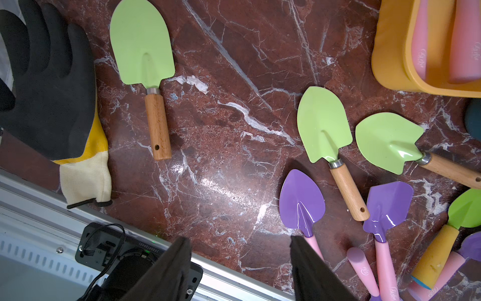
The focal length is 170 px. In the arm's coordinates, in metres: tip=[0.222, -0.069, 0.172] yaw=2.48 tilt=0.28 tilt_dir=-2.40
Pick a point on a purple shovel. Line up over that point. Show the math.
Purple shovel: pixel (301, 200)
Where the gripper would land: (234, 162)
Gap right in the picture ≈ 0.103 m
Gap up in the picture ≈ -0.054 m
Picture right, in the arm's axes = (cos(yaw), sin(yaw)) = (cos(2.48), sin(2.48)) = (-0.789, 0.614)
Picture up, in the arm's axes = (-sin(yaw), cos(yaw)) = (-0.614, -0.789)
Move = gap right × picture right + gap up × picture up = 0.103 × (-0.789, 0.614) + (-0.054) × (-0.614, -0.789) = (-0.048, 0.106) m
New position = tip + move = (0.222, -0.069) + (-0.048, 0.106) = (0.174, 0.037) m
Length of the move = √((-0.048)² + 0.106²) = 0.116 m
Lined up before the move (within 0.02 m)? 0.116 ≥ 0.02, so no
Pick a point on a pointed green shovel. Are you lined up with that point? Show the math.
Pointed green shovel: pixel (139, 33)
Where the gripper would land: (234, 162)
Gap right in the picture ≈ -0.121 m
Gap up in the picture ≈ 0.162 m
Picture right, in the arm's axes = (cos(yaw), sin(yaw)) = (cos(2.48), sin(2.48)) = (-0.789, 0.614)
Picture up, in the arm's axes = (-sin(yaw), cos(yaw)) = (-0.614, -0.789)
Move = gap right × picture right + gap up × picture up = -0.121 × (-0.789, 0.614) + 0.162 × (-0.614, -0.789) = (-0.004, -0.202) m
New position = tip + move = (0.222, -0.069) + (-0.004, -0.202) = (0.218, -0.271) m
Length of the move = √((-0.004)² + (-0.202)²) = 0.202 m
Lined up (within 0.02 m)? 0.202 ≥ 0.02, so no
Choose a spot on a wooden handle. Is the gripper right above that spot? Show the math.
Wooden handle: pixel (154, 99)
Where the gripper would land: (234, 162)
Gap right in the picture ≈ -0.103 m
Gap up in the picture ≈ 0.085 m
Picture right, in the arm's axes = (cos(yaw), sin(yaw)) = (cos(2.48), sin(2.48)) = (-0.789, 0.614)
Picture up, in the arm's axes = (-sin(yaw), cos(yaw)) = (-0.614, -0.789)
Move = gap right × picture right + gap up × picture up = -0.103 × (-0.789, 0.614) + 0.085 × (-0.614, -0.789) = (0.029, -0.130) m
New position = tip + move = (0.222, -0.069) + (0.029, -0.130) = (0.251, -0.199) m
Length of the move = √(0.029² + (-0.130)²) = 0.133 m
Lined up (within 0.02 m)? 0.133 ≥ 0.02, so no
